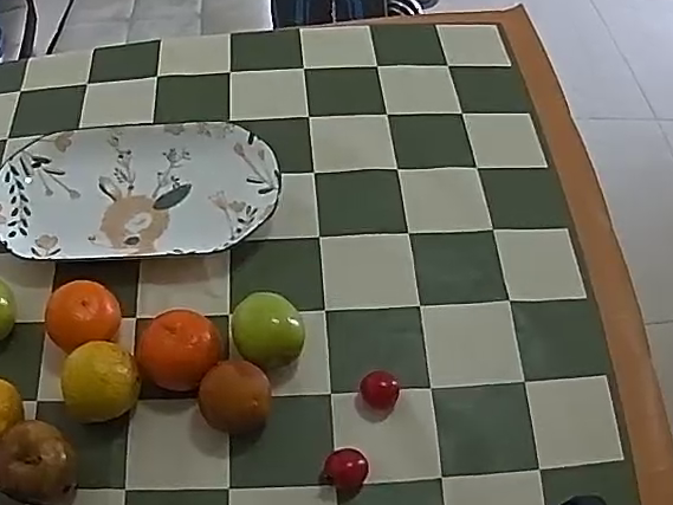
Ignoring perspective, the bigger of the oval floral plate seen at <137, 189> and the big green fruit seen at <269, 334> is the oval floral plate.
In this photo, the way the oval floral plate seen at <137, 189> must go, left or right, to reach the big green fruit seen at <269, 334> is right.
